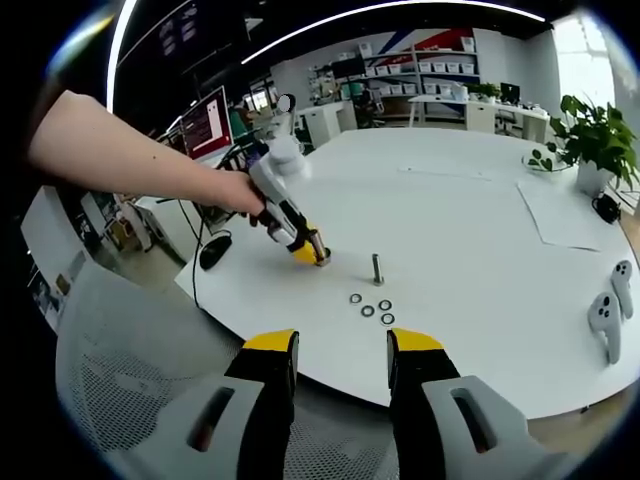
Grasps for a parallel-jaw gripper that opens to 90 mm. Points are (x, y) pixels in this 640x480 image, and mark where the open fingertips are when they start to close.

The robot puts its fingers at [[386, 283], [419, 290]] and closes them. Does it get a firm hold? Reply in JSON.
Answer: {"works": false, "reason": "misses"}

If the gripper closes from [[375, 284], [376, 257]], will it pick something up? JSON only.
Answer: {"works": true}

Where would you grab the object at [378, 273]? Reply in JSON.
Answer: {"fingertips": [[363, 273], [390, 266]]}

